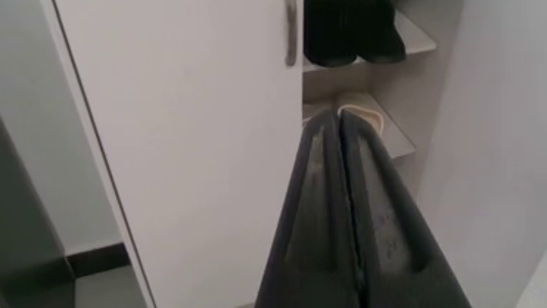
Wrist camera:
[INFO] nearer of the closed door seen at (183, 127) and the surface at (336, 89): The closed door seen at (183, 127).
[INFO] nearer of the surface at (168, 93) and the surface at (450, 170): The surface at (168, 93).
[INFO] nearer of the surface at (27, 93) and the surface at (516, 180): The surface at (516, 180).
[INFO] the surface at (15, 83) range from camera: 54.8 centimetres.
[INFO] the closed door seen at (183, 127) to the surface at (336, 89) straight line: 34.1 centimetres.
[INFO] the surface at (241, 224) depth from viewpoint: 52.7 centimetres.
